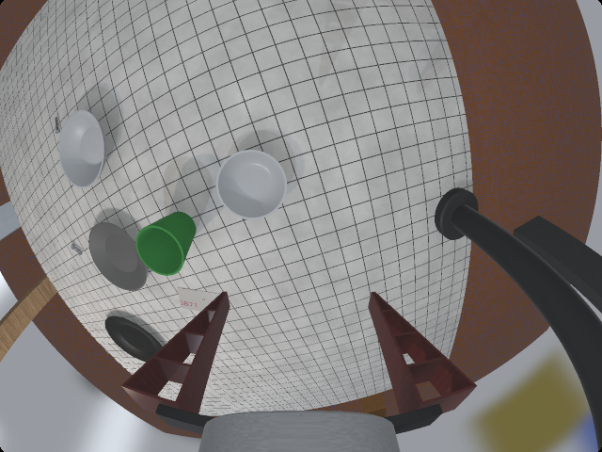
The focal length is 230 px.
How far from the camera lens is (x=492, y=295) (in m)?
1.67

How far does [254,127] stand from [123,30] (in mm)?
286

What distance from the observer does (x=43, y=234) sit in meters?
0.31

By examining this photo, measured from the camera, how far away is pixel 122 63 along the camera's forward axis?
8.38 inches

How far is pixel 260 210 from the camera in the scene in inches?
12.12

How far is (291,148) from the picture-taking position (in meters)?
0.29

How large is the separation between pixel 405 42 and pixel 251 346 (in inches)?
24.11

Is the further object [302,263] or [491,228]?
[302,263]

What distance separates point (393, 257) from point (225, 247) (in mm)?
276

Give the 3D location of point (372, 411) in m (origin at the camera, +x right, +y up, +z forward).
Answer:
(0.672, -1.725, 1.616)

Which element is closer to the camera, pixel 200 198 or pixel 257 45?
pixel 257 45

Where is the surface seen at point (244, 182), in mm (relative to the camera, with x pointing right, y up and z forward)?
(-76, 59, 302)

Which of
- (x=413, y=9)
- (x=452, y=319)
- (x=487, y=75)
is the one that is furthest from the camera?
(x=487, y=75)

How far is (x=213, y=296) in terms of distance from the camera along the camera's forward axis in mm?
384

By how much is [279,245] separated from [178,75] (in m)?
0.29

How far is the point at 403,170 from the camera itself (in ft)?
1.02

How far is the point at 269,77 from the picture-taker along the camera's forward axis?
0.823 ft
